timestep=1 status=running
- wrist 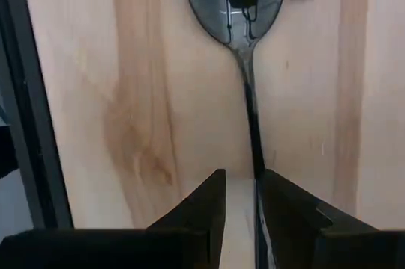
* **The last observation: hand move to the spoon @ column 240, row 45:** Left by 0.1 cm / up by 5.6 cm / forward by 1.2 cm
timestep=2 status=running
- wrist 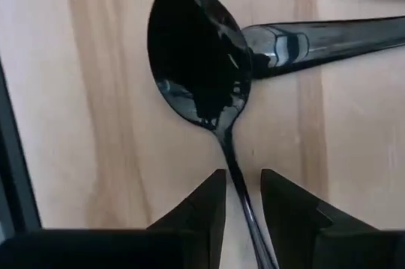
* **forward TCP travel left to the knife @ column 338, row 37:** 1.2 cm
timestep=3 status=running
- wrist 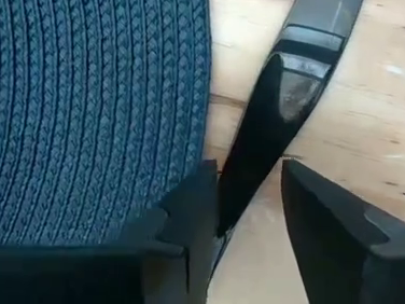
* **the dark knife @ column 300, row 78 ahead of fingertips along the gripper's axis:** 1.2 cm
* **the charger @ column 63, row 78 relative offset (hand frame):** Left by 6.1 cm / up by 2.6 cm / forward by 1.7 cm
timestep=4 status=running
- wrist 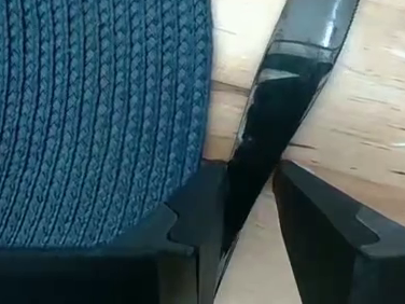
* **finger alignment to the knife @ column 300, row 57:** Right by 1.5 cm / up by 3.4 cm
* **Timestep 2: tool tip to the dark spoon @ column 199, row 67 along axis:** 0.8 cm
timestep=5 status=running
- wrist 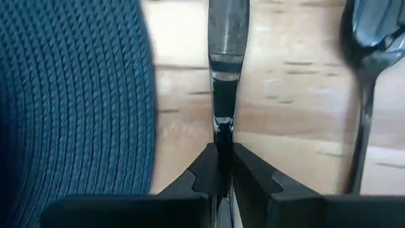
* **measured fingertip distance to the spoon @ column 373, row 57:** 8.5 cm
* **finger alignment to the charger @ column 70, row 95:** Left by 8.5 cm / up by 2.6 cm
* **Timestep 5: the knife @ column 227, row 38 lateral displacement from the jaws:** Right by 0.2 cm
